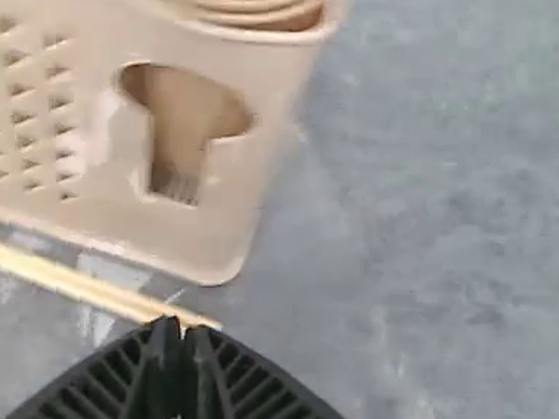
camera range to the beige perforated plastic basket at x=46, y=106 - 24.5 centimetres.
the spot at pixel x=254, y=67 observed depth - 21.2 centimetres.
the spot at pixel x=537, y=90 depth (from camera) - 42.8 centimetres.
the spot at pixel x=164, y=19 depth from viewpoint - 20.1 centimetres.
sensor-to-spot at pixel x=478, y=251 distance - 35.1 centimetres.
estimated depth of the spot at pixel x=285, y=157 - 36.0 centimetres.
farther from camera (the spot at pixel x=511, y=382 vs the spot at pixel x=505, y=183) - The spot at pixel x=505, y=183.
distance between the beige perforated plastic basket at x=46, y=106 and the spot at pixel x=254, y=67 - 8.7 centimetres.
